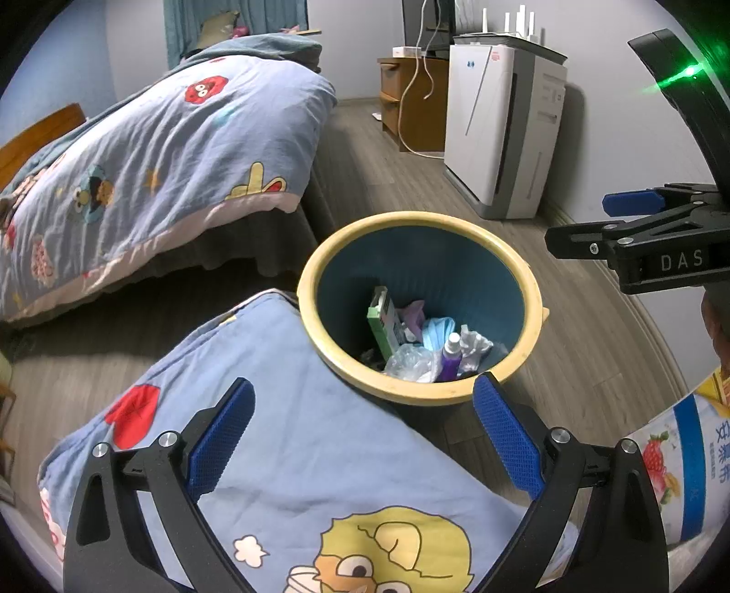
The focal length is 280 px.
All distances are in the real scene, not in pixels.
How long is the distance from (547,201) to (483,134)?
0.357 meters

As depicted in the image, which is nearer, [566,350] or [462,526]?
[462,526]

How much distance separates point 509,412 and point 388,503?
0.507 feet

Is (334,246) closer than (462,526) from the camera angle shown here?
No

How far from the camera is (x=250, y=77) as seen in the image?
0.978 ft

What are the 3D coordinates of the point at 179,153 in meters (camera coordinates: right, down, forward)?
(-0.279, -0.222, 0.312)

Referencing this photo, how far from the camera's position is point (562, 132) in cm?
62.3

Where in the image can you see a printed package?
(685, 461)

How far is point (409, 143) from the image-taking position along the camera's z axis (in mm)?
1214

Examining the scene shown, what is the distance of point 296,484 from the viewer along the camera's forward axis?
187 millimetres

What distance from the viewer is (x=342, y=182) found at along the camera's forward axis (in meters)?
1.028

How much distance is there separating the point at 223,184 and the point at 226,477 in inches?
12.60

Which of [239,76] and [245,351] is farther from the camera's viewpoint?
[239,76]

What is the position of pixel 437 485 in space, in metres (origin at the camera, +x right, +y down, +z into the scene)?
(0.056, 0.143, 0.180)

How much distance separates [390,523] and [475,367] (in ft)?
0.899

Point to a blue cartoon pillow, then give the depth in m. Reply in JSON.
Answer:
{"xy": [283, 447], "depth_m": 0.208}

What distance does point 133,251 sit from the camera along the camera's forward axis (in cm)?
37.2

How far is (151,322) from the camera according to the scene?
0.599 m

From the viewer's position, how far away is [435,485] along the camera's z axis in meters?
0.180
